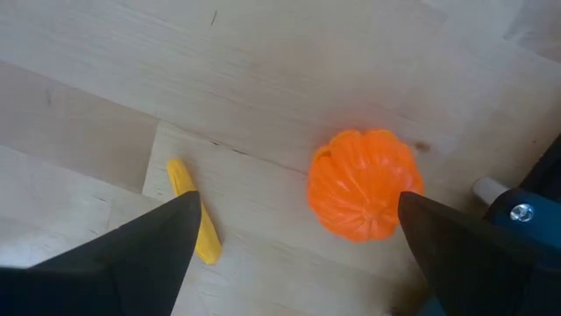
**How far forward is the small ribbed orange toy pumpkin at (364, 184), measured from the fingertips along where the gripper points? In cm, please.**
I'd say 1.1 cm.

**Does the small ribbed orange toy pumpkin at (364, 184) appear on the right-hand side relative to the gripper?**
yes

